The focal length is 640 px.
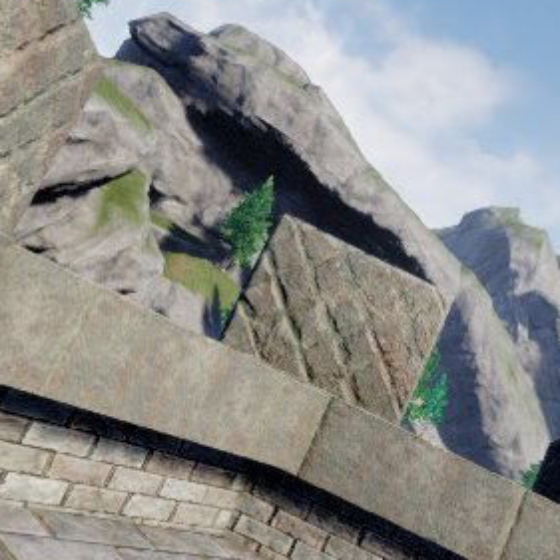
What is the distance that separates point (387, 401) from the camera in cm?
436

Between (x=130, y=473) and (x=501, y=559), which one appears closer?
(x=130, y=473)

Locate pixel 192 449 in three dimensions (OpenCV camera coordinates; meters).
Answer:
(-0.49, 0.94, 3.60)

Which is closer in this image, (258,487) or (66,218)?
(258,487)

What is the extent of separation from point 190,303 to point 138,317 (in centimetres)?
6201

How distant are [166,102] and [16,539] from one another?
7736 cm

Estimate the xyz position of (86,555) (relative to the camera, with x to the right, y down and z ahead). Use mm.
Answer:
(-816, 1155, 2743)

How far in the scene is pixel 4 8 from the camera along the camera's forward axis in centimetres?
209

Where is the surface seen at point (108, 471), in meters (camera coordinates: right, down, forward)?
(-0.85, 0.94, 3.21)

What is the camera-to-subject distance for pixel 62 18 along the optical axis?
2.50m

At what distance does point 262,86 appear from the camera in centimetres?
7586

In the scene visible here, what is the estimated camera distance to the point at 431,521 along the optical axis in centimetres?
395

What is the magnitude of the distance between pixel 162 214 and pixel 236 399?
7823 centimetres

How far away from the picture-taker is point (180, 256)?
66.2m

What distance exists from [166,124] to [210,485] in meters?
75.8

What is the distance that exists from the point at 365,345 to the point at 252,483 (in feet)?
3.84

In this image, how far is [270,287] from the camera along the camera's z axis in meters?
4.36

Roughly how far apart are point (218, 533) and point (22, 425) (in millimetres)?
1646

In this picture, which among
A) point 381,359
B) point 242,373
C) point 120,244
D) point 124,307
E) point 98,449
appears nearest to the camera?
point 124,307

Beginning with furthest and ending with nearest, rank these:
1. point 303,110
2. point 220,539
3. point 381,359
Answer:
point 303,110
point 381,359
point 220,539

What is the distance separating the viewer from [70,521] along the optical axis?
9.84 feet

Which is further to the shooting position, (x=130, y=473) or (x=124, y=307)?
(x=130, y=473)

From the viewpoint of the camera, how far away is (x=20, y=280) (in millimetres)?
2412
